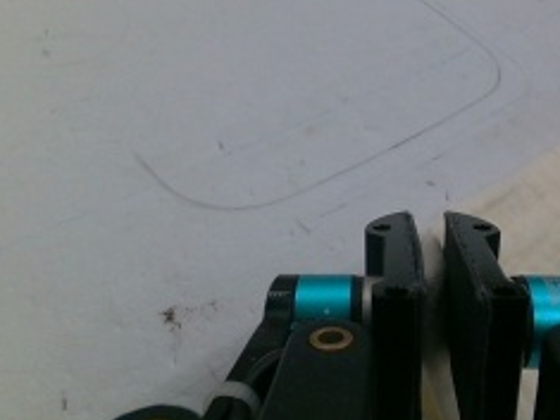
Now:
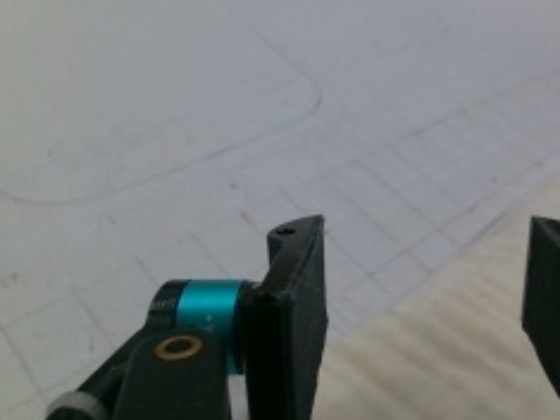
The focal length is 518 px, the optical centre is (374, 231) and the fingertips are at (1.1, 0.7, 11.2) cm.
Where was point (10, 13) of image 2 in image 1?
out of view
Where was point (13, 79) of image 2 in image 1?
[165, 55]
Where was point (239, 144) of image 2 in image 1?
[424, 130]
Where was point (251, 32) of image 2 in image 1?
out of view
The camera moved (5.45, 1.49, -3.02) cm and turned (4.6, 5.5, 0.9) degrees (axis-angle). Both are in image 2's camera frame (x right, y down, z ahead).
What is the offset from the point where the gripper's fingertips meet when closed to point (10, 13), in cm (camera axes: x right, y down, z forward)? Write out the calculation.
Same point in image 1: out of view, so can't triangulate
Depth ≈ 23.7 cm
Right of the camera ≈ -16.9 cm
Down from the camera ≈ -10.1 cm
From the fingertips = (right, down, depth) - fingertips = (-16.9, -10.1, 23.7) - (1.1, 0.7, 11.2) = (-18.0, -10.8, 12.5) cm
Between the fingers? no
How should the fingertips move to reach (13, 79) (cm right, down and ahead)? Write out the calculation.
Same point in image 1: (165, 55)
Lens distortion: small
Corrected for the turn = (165, 55) rotated by (-4.6, -5.5, -0.9) degrees = (108, 97)
Disparity in x = 108 - 13 = 95 px
Pixels from centre = 108 - 374 = -266 px
Depth = (focal length * move right - pixels from centre * move ahead) / disparity = (518 * 5.45 - (-266) * (-3.02)) / 95 = (2823.1 - 803.32) / 95 = 2019.78 / 95 = 21.3 cm
Right of the camera ≈ -15.0 cm
Down from the camera ≈ -6.3 cm
From the fingertips = (right, down, depth) - fingertips = (-15.0, -6.3, 21.3) - (1.1, 0.7, 11.2) = (-16.1, -7.0, 10.1) cm
Between the fingers? no
